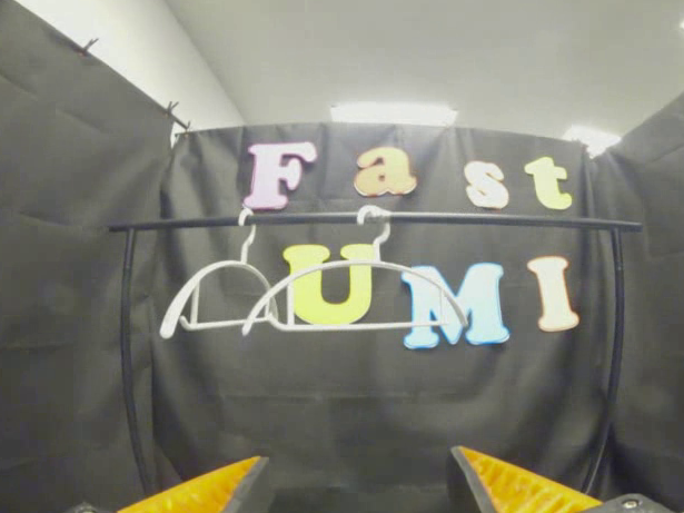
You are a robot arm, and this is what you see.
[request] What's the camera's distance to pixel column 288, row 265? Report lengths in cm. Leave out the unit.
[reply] 124.2
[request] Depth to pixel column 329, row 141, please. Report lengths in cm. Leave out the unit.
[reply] 136.0
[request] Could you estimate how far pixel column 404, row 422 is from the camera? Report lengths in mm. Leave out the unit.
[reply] 991
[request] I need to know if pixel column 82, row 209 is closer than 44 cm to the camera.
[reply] nope
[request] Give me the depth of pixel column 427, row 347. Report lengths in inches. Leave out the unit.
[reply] 41.7
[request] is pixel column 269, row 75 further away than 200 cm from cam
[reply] yep
